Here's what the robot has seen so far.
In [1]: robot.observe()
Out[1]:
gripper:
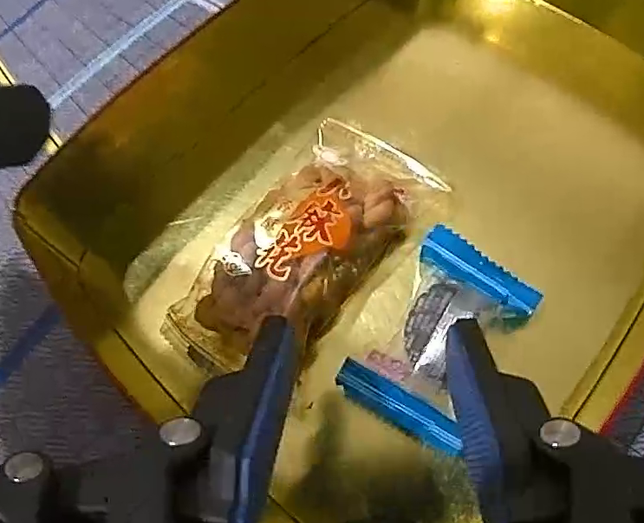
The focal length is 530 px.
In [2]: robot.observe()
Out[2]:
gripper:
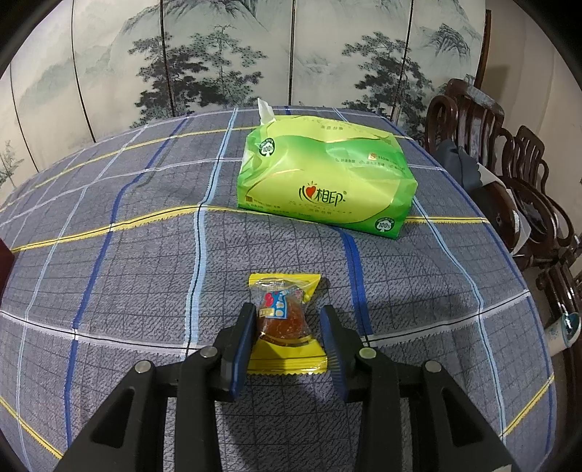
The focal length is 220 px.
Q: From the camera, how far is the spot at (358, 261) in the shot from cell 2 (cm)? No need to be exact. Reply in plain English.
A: Close to 15 centimeters.
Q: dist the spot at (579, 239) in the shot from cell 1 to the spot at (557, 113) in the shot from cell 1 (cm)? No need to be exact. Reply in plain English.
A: That's roughly 6 centimeters.
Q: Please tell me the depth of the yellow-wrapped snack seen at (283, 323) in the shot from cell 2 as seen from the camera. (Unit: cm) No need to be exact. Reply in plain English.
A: Maybe 10 centimeters.
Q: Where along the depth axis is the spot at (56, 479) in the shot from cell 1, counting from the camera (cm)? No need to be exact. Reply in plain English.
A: Close to 7 centimeters.
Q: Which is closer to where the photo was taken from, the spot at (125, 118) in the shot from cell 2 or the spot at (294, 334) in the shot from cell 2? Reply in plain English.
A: The spot at (294, 334) in the shot from cell 2 sits closer.
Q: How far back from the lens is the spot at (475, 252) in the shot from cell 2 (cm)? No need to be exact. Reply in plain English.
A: 16 centimeters or so.
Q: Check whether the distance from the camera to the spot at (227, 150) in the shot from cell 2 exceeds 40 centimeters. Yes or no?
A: no
